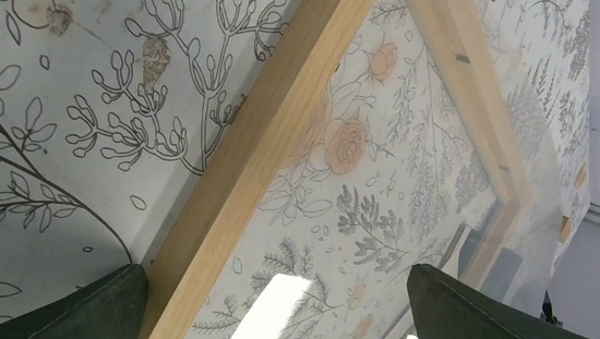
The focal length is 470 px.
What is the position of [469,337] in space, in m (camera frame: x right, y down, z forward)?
(0.037, 0.037, 0.100)

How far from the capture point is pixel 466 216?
368 mm

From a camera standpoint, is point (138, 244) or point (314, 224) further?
point (314, 224)

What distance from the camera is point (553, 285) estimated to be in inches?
36.03

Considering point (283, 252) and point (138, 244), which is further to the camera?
point (283, 252)

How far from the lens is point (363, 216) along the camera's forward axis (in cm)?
24.6

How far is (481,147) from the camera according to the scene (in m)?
0.340

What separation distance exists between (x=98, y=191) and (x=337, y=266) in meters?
0.145

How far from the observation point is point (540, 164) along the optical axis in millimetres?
487

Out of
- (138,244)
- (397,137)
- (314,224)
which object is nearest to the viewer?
(138,244)

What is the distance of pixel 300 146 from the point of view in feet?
0.615

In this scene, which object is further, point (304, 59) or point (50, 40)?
point (304, 59)

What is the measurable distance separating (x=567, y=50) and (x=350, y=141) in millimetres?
298

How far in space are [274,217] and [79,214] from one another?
0.270 ft

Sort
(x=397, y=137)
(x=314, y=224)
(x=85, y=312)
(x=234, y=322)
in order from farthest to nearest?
1. (x=397, y=137)
2. (x=314, y=224)
3. (x=234, y=322)
4. (x=85, y=312)

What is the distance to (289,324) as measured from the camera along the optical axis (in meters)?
0.229

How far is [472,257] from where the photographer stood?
0.420m

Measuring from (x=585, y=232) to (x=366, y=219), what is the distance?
85.5 cm

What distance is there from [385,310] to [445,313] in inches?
8.28

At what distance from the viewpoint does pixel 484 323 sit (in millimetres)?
93

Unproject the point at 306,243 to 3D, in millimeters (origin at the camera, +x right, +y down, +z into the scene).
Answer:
(3, 34, 214)

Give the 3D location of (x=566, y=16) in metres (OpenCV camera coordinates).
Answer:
(0.207, -0.118, 0.378)

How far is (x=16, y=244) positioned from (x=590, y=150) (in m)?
0.750
